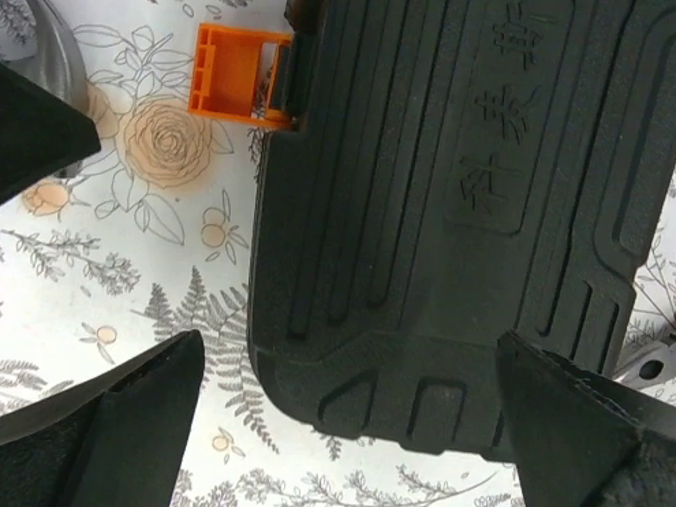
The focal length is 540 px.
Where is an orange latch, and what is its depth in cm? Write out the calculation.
Pixel: (228, 73)
Endpoints: (238, 120), (250, 31)
Apparent span = sqrt((250 - 238)^2 + (120 - 31)^2) = 90 px
Real span ≈ 3.5 cm
Distance from the camera = focal length * real span / apparent span = 540 * 3.5 / 90 = 21.0 cm
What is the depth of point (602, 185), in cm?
18.0
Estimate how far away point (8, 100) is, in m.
0.160
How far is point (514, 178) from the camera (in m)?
0.177
